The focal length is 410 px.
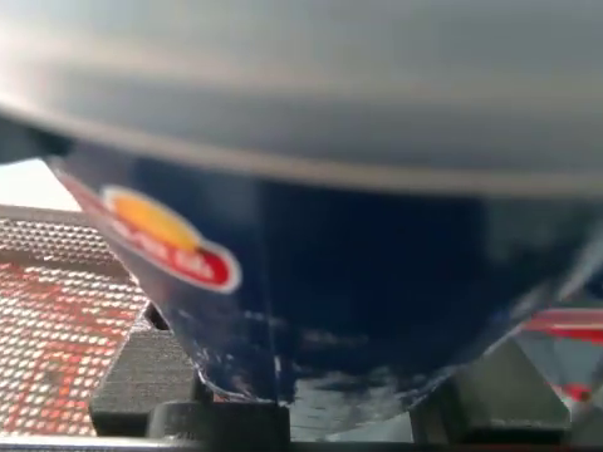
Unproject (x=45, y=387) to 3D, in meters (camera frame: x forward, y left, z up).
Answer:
(0.403, 0.262, -0.166)

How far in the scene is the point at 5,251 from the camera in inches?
18.16

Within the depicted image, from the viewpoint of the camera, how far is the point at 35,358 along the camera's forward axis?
41.5 cm

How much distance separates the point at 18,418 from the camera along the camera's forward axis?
0.389 metres

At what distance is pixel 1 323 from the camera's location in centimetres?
42.9

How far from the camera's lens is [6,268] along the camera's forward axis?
45.7 cm

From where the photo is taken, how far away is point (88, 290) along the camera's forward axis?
453 mm

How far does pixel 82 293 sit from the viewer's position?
45.2 centimetres

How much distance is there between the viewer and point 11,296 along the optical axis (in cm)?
44.2

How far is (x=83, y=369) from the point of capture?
412mm

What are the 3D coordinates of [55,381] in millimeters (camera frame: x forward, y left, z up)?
(407, 254, -160)
